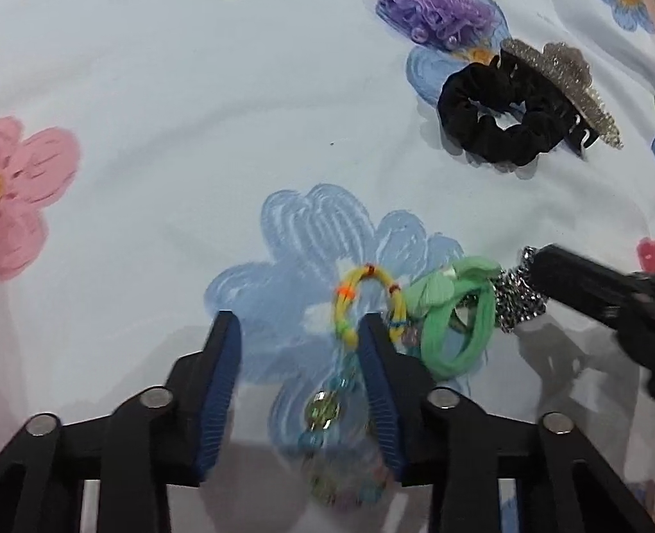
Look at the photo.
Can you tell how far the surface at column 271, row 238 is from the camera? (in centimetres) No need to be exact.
About 15 cm.
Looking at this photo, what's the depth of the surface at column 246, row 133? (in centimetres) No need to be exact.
About 16 cm.
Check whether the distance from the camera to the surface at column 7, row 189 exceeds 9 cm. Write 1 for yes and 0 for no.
1
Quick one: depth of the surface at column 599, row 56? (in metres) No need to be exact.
About 0.35 m.
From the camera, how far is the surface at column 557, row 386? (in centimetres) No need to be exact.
About 16 cm.
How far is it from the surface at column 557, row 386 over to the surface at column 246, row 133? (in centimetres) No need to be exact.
About 19 cm.
